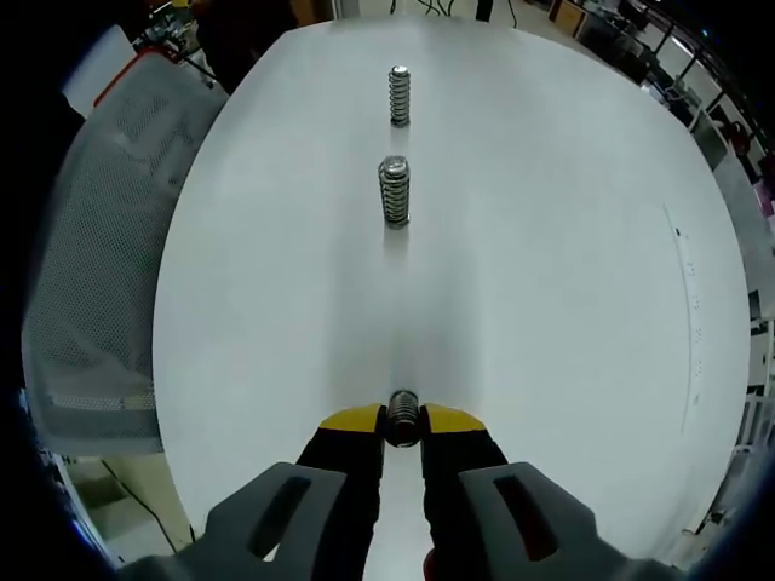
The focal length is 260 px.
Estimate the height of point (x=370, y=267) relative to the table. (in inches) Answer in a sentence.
Its height is 0.0 inches.
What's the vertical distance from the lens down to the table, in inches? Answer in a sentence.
It's 6.0 inches up.
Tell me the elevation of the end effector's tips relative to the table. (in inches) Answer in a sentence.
I'd estimate 0.7 inches.
